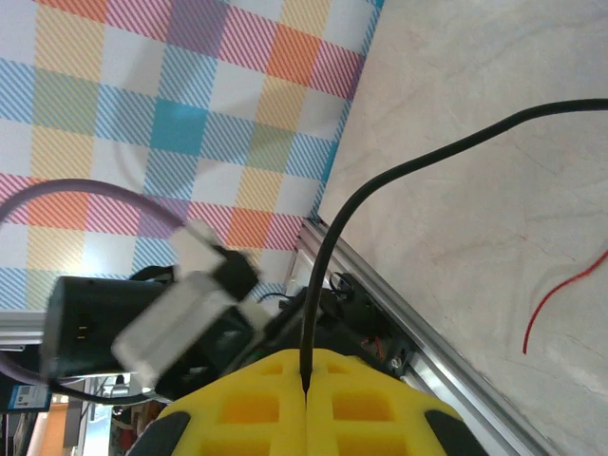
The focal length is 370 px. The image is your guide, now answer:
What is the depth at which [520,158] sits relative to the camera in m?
0.386

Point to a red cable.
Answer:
[548, 295]

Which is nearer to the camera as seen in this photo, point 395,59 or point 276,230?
point 395,59

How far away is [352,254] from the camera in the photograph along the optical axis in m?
0.648

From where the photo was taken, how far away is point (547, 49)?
37.3 centimetres

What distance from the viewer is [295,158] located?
30.10 inches

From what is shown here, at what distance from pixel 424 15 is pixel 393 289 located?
1.329 feet

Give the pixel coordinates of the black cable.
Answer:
[381,180]

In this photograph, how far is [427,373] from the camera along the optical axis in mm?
463

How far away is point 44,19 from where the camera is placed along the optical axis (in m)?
0.538

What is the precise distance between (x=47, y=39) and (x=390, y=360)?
68.2 cm

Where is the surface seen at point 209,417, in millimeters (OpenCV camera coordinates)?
(-15, 32, 63)

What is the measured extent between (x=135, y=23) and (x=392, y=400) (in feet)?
2.218

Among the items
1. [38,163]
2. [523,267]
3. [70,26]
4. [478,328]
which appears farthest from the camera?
[38,163]

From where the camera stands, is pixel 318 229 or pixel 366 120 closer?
pixel 366 120

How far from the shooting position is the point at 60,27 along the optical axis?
54.7cm

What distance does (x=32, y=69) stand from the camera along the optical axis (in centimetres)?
55.5

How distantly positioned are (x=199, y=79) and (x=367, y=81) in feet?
0.962

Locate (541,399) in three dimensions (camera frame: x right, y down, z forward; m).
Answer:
(0.223, 0.157, 0.341)
